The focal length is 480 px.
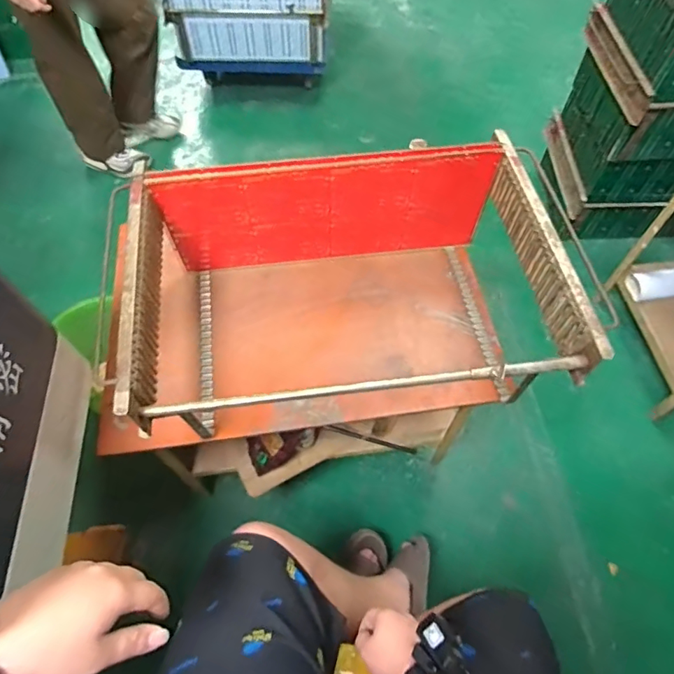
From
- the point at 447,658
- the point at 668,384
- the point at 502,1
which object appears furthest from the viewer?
the point at 502,1

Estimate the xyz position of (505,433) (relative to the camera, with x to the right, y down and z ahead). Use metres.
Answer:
(0.457, 0.262, 1.311)

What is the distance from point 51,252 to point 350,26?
1620 mm

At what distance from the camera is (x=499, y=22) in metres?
2.20

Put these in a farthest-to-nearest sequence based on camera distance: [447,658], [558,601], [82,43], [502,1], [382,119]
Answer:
[502,1] > [382,119] > [82,43] > [558,601] > [447,658]

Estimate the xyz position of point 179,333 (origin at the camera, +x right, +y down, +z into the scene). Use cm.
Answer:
(-28.5, -0.6, 87.5)

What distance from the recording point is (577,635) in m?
1.04

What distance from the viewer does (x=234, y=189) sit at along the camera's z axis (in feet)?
2.42

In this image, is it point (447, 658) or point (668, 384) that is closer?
point (447, 658)

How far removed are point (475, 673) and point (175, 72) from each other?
2293 millimetres

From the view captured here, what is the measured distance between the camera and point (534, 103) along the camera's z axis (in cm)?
198.8

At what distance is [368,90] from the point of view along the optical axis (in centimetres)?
192.4

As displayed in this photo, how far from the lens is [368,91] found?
6.310ft

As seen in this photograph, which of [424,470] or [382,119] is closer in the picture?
[424,470]

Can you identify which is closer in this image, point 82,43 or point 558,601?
point 558,601

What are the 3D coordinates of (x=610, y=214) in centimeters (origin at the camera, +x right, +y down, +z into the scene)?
(87.8, -39.1, 155.2)

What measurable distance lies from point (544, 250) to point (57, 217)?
5.367 feet

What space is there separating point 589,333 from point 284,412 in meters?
0.45

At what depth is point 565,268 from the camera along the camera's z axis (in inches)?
24.94

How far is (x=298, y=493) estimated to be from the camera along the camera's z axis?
3.925 ft

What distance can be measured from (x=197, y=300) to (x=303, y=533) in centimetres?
64.2

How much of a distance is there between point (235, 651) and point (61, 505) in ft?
0.96

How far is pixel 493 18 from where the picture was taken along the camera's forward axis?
7.304 feet
